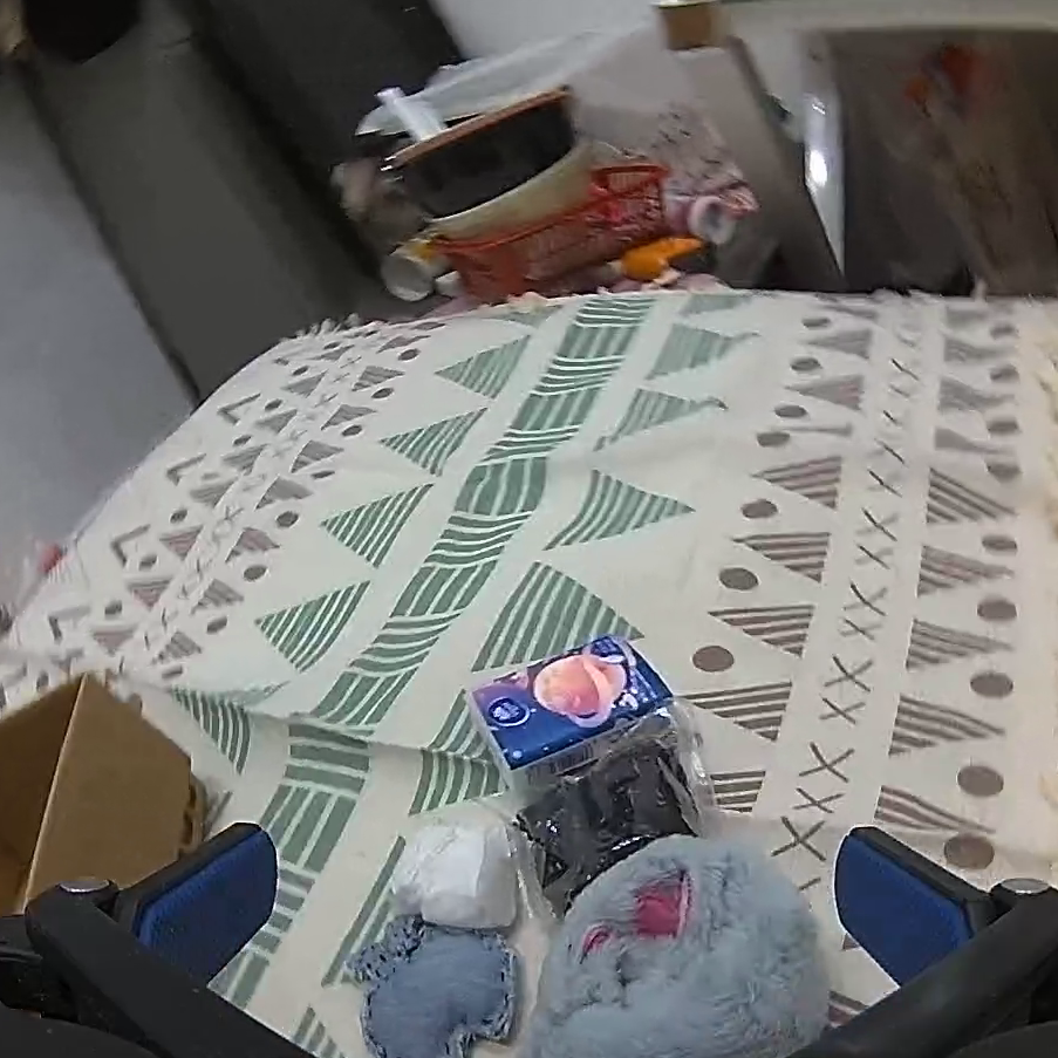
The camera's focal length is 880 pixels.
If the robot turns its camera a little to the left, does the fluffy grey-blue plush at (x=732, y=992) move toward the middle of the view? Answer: no
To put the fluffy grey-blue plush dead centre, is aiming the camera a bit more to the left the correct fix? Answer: no
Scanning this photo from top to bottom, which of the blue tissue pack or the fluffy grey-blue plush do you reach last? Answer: the fluffy grey-blue plush
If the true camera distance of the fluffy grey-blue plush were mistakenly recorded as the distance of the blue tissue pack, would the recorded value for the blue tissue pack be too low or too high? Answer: too low
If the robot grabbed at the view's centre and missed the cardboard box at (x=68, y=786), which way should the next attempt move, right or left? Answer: left
